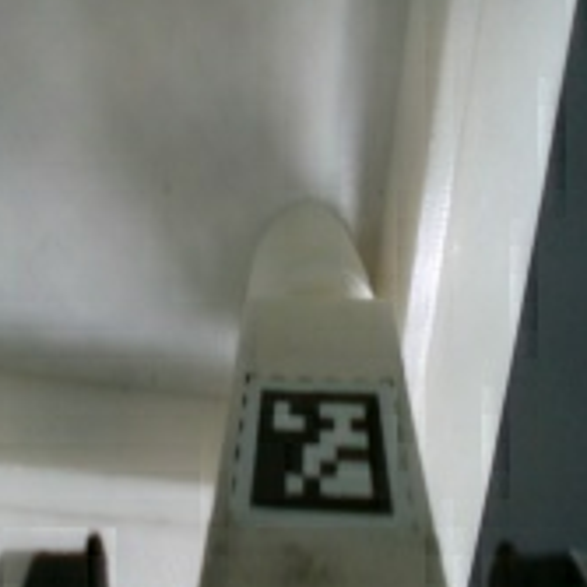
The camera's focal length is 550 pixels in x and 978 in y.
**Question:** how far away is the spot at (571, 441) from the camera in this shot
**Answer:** Close to 18.1 centimeters.

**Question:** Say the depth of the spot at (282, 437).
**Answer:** 8.9 centimeters.

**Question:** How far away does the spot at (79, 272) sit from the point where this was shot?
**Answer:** 14.4 centimeters or so.

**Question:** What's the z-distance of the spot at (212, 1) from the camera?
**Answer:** Maybe 13.5 centimeters.

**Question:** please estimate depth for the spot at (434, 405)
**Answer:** 13.6 centimeters or so.

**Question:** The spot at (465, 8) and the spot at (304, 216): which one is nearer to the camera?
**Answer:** Looks like the spot at (465, 8).

